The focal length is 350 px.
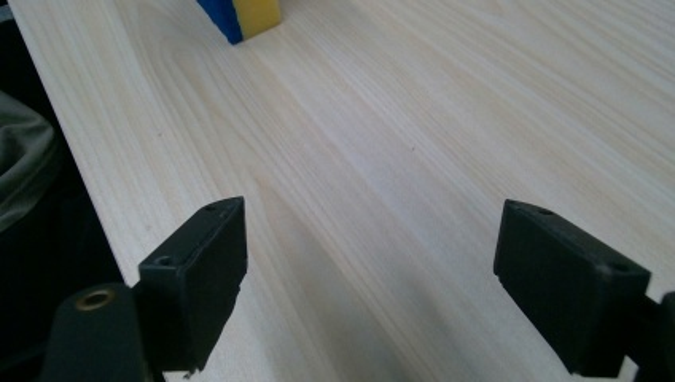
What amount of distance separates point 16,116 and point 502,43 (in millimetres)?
376

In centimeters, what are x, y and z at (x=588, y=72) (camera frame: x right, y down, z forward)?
(13.2, -6.2, 18.0)

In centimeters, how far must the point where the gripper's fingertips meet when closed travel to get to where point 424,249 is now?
4.4

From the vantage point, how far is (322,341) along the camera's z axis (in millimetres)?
129

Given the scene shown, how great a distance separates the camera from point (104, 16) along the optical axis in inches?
8.50

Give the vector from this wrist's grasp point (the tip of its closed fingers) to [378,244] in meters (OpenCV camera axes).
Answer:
(0.008, 0.016, 0.032)

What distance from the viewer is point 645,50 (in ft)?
0.608

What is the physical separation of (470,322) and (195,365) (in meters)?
0.101

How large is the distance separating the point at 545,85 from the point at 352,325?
0.154 meters

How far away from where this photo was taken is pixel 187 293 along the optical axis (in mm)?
63

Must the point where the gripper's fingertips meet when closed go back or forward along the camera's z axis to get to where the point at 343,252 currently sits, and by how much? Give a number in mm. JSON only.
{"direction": "forward", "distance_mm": 31}

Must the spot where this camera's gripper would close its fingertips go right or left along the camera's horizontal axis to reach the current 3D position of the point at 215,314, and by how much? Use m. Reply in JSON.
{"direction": "left", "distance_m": 0.035}

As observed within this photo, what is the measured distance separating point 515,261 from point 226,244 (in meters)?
0.073

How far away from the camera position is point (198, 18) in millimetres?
212

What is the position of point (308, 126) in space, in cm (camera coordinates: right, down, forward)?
(-1.4, -3.2, 17.2)

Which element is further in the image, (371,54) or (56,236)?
(56,236)

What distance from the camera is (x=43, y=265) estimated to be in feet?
0.796

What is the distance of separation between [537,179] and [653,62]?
0.102 m

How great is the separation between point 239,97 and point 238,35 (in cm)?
4.2

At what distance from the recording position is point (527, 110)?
171 millimetres

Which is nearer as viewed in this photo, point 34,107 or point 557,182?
point 557,182

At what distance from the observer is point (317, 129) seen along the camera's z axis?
0.171 metres

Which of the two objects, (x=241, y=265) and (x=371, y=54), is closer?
(x=241, y=265)

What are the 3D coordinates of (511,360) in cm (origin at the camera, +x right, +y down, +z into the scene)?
(6.3, 6.1, 12.3)

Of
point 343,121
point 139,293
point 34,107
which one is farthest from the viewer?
point 34,107

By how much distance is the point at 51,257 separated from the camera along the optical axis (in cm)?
24.6

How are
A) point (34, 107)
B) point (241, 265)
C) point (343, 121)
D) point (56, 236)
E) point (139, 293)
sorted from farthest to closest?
point (34, 107), point (56, 236), point (343, 121), point (241, 265), point (139, 293)
